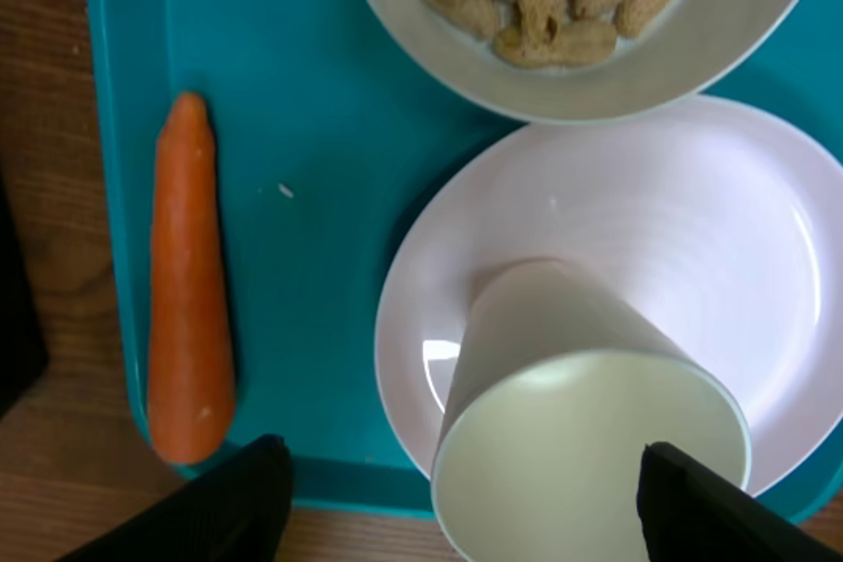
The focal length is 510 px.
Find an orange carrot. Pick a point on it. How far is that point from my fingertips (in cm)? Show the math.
Where the fingertips would meet: pixel (461, 461), depth: about 9.5 cm
Orange carrot: pixel (186, 281), depth: about 17.8 cm
Ahead = object depth - fingertip depth = 17.8 - 9.5 = 8.3 cm
Right of the fingertips: about -9.8 cm
Down from the fingertips: about -3.4 cm
Total distance = sqrt(ahead^2 + right^2 + down^2) = sqrt(8.3^2 + (-9.8)^2 + (-3.4)^2) = 13.3 cm
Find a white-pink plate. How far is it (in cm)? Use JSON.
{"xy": [715, 234], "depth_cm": 18.5}
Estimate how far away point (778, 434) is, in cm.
21.1
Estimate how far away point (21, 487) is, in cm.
24.5
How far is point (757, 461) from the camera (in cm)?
21.4
